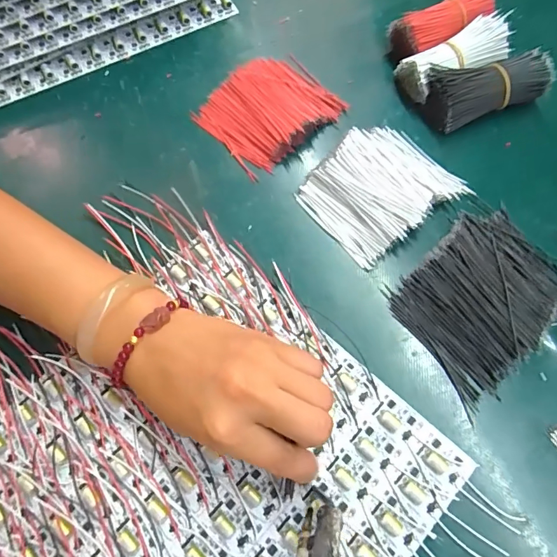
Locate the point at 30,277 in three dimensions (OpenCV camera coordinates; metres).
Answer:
(-0.144, -0.001, 0.252)

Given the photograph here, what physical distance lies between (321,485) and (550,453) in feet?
0.47

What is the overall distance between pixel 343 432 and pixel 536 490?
11.8cm

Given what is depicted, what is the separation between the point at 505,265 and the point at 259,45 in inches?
11.81

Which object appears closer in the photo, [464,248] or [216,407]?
[216,407]

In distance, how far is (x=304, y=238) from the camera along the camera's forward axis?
33.3 centimetres

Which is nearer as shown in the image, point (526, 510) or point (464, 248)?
point (526, 510)

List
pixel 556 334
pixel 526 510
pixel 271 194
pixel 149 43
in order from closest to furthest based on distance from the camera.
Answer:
pixel 526 510 → pixel 556 334 → pixel 271 194 → pixel 149 43

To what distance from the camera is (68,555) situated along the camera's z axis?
0.26 m

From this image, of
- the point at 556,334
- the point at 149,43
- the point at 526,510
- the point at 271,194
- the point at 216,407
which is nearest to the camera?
the point at 216,407

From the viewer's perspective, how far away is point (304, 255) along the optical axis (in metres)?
0.33

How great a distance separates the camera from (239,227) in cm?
33.7

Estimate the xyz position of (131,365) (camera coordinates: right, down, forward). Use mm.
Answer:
(-83, 50, 245)

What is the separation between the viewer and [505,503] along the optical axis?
25.6 centimetres

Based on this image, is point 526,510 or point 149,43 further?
point 149,43

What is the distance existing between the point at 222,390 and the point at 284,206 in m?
0.17

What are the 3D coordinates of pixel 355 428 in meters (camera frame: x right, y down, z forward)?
(0.049, 0.096, 0.277)

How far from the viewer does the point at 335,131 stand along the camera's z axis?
0.37m

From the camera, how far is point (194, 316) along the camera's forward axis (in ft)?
0.86

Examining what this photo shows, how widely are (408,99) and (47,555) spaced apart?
1.367 ft

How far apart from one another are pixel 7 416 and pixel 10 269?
0.10 m

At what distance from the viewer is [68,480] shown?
270mm

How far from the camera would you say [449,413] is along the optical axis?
0.28 meters
